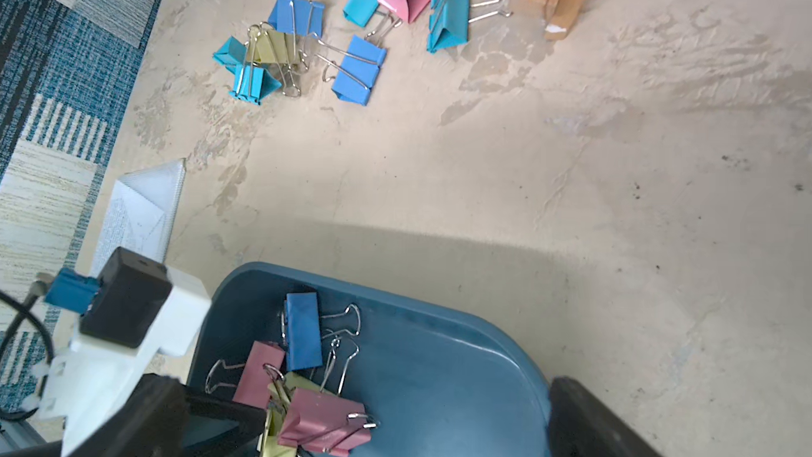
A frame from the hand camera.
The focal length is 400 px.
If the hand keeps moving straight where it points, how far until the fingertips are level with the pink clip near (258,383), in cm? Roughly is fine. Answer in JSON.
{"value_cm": 14}
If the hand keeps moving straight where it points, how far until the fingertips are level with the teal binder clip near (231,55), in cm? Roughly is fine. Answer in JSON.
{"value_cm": 37}
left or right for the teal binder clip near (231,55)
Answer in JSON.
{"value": "left"}
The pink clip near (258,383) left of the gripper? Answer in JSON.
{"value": true}
